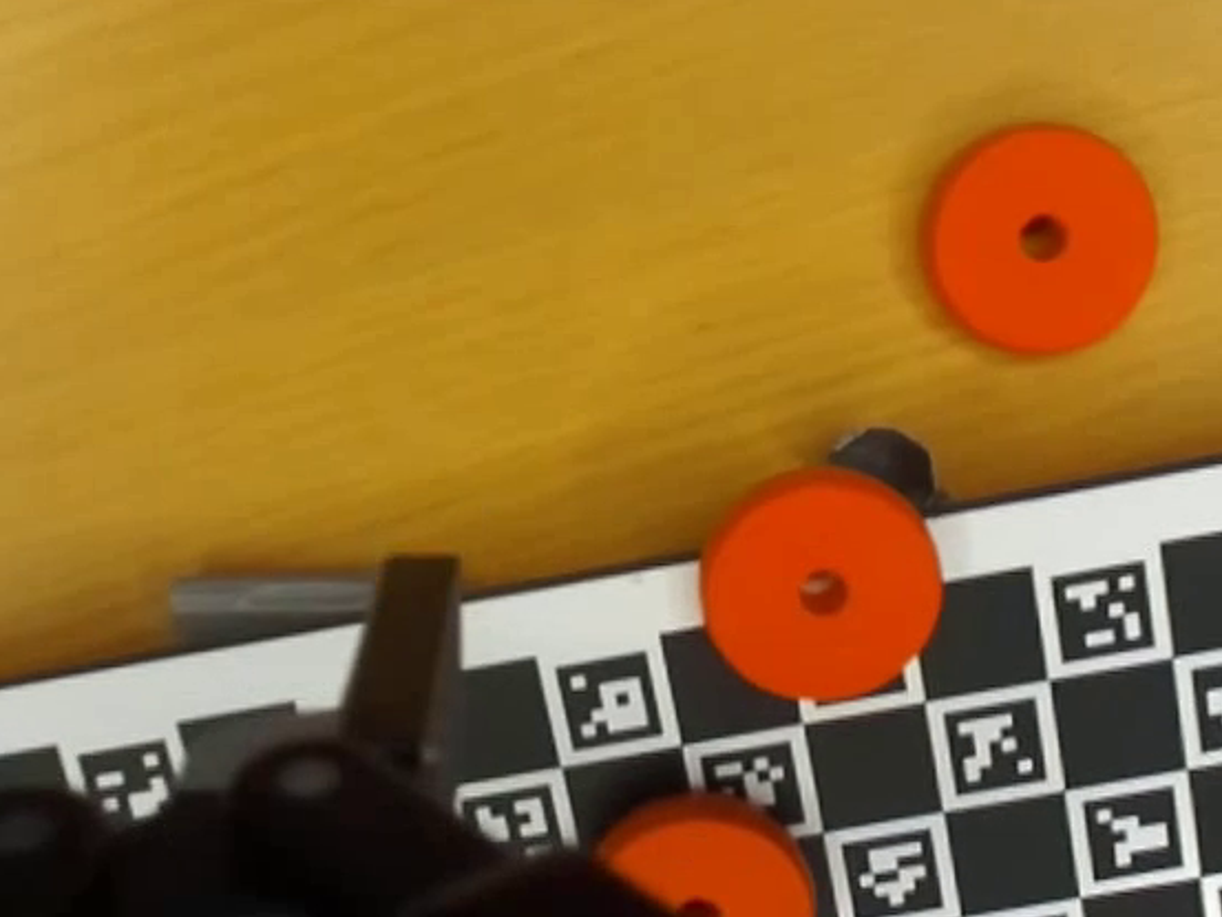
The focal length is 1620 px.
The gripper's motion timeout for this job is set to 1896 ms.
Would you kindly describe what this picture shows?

Orange discs with central holes lie on and around a black-and-white patterned board on a wood-grain surface, with a dark gripper in the lower left.

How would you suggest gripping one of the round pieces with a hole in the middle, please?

Gently, by its outer edge

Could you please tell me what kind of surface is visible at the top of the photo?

A light wood-grain surface

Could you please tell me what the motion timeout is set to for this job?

The motion timeout is set to 1896 ms.

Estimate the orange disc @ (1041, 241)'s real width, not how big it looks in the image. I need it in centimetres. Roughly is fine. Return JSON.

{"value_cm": 4}

